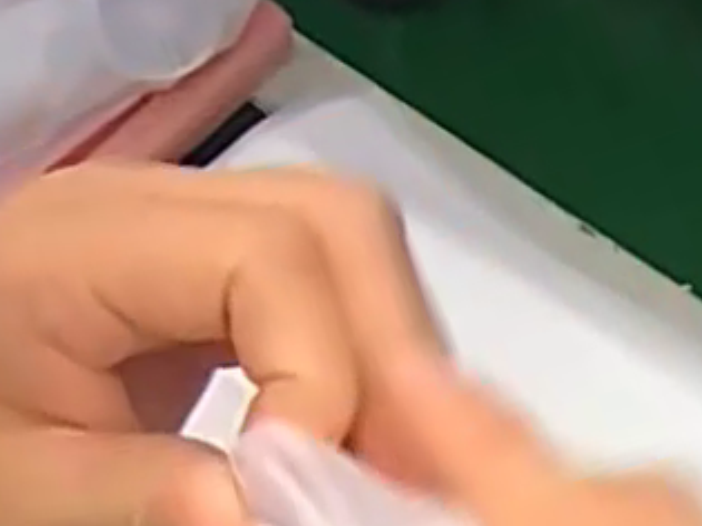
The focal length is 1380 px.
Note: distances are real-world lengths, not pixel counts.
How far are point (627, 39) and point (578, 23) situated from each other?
0.034 metres

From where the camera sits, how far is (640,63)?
2.542 ft

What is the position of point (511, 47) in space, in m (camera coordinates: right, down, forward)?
(0.088, -0.117, 0.746)

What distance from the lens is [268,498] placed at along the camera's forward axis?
19.3 cm

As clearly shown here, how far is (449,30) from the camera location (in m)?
0.724

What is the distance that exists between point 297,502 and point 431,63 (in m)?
0.576

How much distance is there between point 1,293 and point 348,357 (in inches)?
2.11

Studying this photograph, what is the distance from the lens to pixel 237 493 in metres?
0.195

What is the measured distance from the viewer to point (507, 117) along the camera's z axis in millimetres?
782

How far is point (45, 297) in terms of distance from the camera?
20.6 centimetres

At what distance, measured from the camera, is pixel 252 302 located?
198 mm

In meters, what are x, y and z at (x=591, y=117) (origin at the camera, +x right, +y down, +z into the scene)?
(0.139, -0.084, 0.793)

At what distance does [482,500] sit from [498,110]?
60.3 cm

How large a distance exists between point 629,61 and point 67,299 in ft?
2.010

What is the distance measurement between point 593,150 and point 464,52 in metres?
0.114

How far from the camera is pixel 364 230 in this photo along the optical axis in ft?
0.680

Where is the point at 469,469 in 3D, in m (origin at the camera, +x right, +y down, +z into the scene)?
(0.016, 0.028, 0.192)

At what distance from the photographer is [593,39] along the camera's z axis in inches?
29.95
